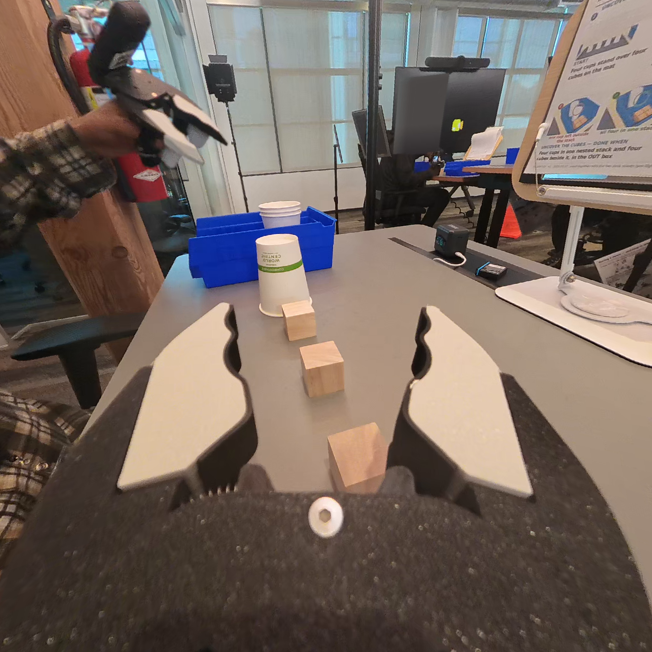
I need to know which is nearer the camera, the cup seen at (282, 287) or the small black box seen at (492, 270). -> cup
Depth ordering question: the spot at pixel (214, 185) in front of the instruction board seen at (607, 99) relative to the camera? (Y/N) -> N
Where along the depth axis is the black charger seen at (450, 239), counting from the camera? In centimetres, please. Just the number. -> 60.7
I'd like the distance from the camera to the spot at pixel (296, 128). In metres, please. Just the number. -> 4.596
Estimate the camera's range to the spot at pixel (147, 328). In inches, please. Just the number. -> 17.1
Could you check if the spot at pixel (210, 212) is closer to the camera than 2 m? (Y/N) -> N
